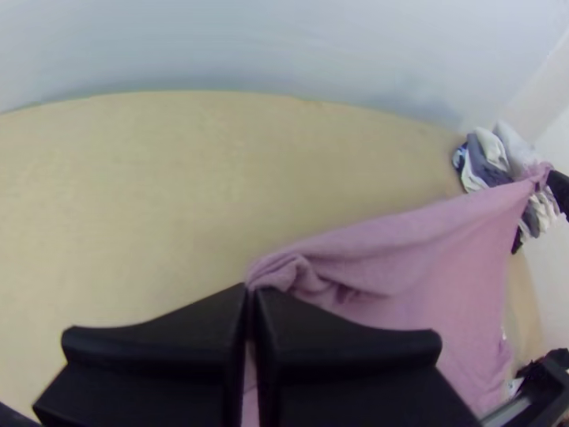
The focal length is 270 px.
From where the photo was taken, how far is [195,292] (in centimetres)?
24.5

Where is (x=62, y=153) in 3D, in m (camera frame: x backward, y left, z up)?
(-0.252, 0.275, 0.078)

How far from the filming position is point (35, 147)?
0.24 metres

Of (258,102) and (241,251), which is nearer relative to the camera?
(241,251)

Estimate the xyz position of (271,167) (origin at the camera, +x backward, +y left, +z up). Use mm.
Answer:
(-352, 16, 60)

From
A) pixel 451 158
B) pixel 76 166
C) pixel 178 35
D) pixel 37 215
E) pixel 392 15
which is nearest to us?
pixel 37 215

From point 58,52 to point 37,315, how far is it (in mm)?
344

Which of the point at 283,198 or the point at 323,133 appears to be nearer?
the point at 283,198

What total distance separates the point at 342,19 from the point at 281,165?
0.913ft

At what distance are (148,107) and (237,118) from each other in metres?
0.13

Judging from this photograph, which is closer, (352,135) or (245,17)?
(245,17)

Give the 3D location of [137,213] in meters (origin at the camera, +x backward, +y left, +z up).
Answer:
(-0.260, 0.155, 0.001)

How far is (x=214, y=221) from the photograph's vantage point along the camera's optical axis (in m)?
0.29

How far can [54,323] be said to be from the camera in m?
0.17

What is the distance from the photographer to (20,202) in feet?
0.67

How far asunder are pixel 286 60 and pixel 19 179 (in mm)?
442

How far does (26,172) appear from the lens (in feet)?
0.73

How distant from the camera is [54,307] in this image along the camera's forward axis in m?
0.18

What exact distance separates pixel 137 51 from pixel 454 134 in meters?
0.80

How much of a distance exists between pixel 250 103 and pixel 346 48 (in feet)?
0.70

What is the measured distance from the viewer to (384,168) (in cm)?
44.0

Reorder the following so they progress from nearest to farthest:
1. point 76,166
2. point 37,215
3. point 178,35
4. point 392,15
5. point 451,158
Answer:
point 37,215
point 76,166
point 178,35
point 392,15
point 451,158

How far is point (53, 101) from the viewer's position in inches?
11.12
